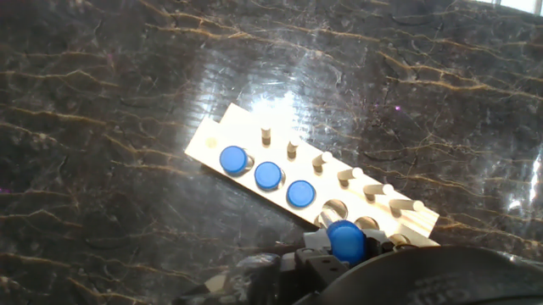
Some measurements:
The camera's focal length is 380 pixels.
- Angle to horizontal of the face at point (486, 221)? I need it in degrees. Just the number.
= 0
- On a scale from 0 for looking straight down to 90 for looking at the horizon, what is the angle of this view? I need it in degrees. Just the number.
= 5
